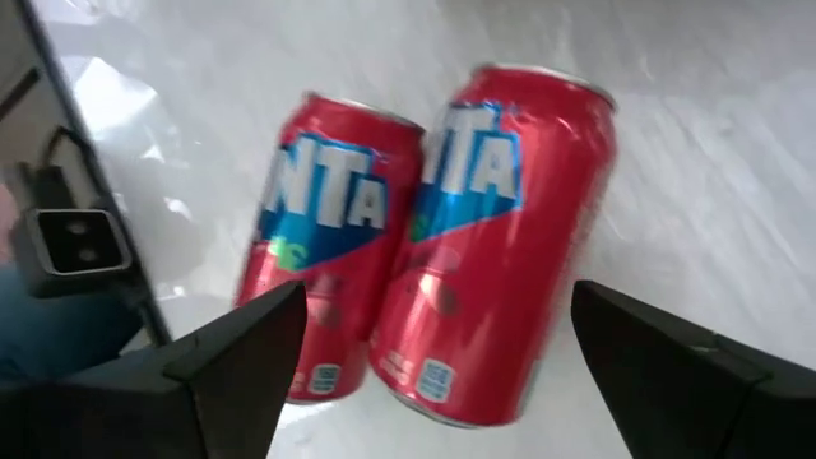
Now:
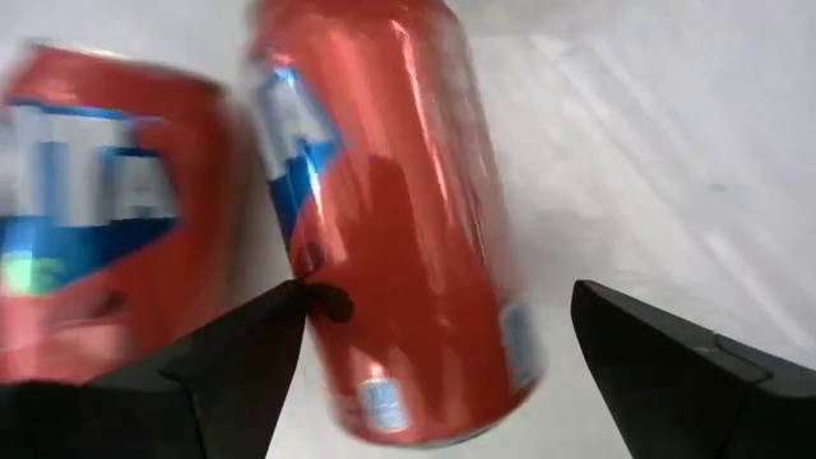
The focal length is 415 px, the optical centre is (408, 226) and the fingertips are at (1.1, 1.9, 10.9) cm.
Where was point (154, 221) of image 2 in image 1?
[371, 229]
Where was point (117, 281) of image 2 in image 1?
[341, 269]
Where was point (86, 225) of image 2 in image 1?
[330, 225]
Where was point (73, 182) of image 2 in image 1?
[327, 194]
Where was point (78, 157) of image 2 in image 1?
[334, 177]
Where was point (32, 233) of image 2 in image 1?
[289, 226]
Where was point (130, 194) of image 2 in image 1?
[361, 208]
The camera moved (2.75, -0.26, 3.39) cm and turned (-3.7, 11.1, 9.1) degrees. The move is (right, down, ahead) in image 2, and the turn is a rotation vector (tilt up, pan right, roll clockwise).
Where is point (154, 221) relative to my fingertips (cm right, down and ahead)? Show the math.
Match in image 1: (371, 229)
Lens distortion: small
Without the rotation = (371, 229) rotated by (3.7, -11.1, -9.1) degrees = (287, 214)
Disparity in x = 287 - 154 = 133 px
Pixels from centre = 287 - 408 = -121 px
Depth = (focal length · move right - pixels from centre · move ahead) / disparity = (415 · 2.75 - (-121) · 3.39) / 133 = (1141.25 - (-410.19)) / 133 = 1551.44 / 133 = 11.7 cm
Right of the camera = (x - centre x) · depth / focal length = (154 - 408) · 11.7 / 415 = -7.2 cm
Down from the camera = (y - centre y) · depth / focal length = (221 - 226) · 11.7 / 415 = -0.1 cm
From the fingertips = (right, down, depth) - fingertips = (-7.2, -0.1, 11.7) - (1.1, 1.9, 10.9) = (-8.3, -2.0, 0.8) cm
Is that point where the fingertips would close? no
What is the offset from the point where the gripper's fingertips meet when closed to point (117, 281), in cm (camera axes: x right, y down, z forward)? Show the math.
Match in image 1: (341, 269)
Lens distortion: small
Without the rotation = (341, 269) rotated by (3.7, -11.1, -9.1) degrees = (262, 261)
Disparity in x = 262 - 117 = 145 px
Pixels from centre = 262 - 408 = -146 px
Depth = (focal length · move right - pixels from centre · move ahead) / disparity = (415 · 2.75 - (-146) · 3.39) / 145 = (1141.25 - (-494.94)) / 145 = 1636.19 / 145 = 11.3 cm
Right of the camera = (x - centre x) · depth / focal length = (117 - 408) · 11.3 / 415 = -7.9 cm
Down from the camera = (y - centre y) · depth / focal length = (281 - 226) · 11.3 / 415 = 1.5 cm
From the fingertips = (right, down, depth) - fingertips = (-7.9, 1.5, 11.3) - (1.1, 1.9, 10.9) = (-9.0, -0.4, 0.4) cm
Is that point where the fingertips would close? no
